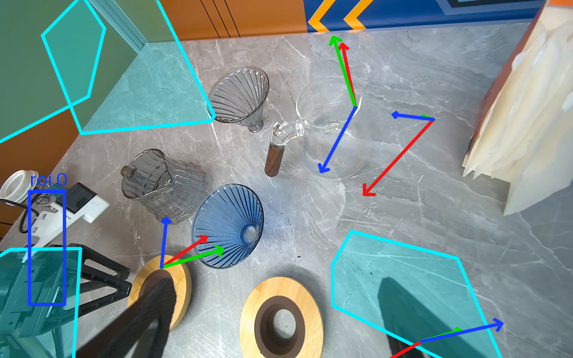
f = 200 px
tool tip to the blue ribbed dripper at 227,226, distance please 21.1 centimeters
